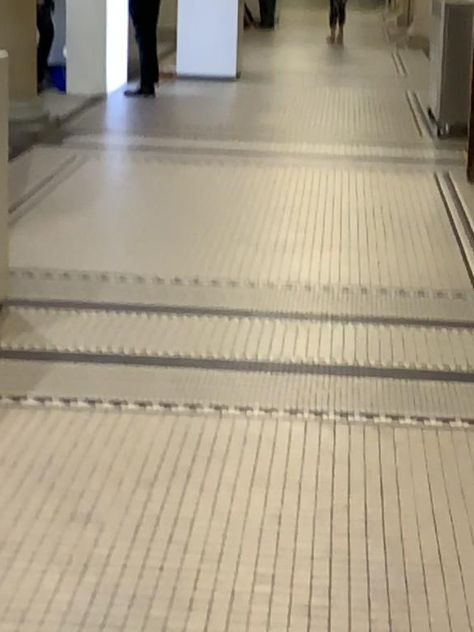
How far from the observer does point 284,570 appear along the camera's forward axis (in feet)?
10.2

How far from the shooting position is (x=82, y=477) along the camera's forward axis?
3.56 metres

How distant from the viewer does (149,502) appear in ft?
11.2

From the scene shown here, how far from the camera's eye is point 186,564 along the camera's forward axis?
3.13m

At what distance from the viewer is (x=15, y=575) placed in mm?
3058

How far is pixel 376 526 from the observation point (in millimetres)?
3319

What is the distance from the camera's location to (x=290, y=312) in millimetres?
4855

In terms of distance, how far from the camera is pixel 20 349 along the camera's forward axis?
4506 mm
